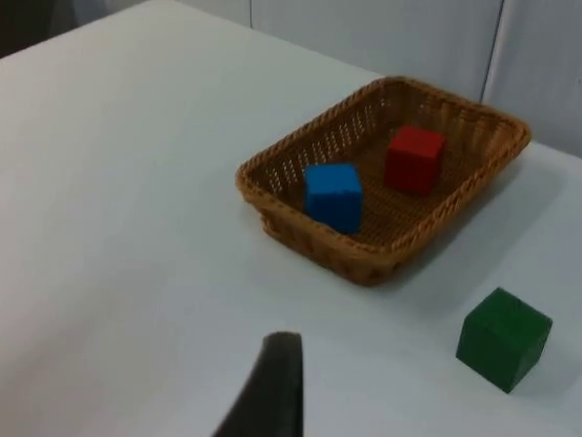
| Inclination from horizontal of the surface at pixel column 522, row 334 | 1 deg |
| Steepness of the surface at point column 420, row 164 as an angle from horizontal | 89 deg |
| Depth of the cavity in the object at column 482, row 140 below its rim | 56 millimetres |
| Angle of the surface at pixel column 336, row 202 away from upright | 0 deg |
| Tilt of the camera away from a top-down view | 50 deg |
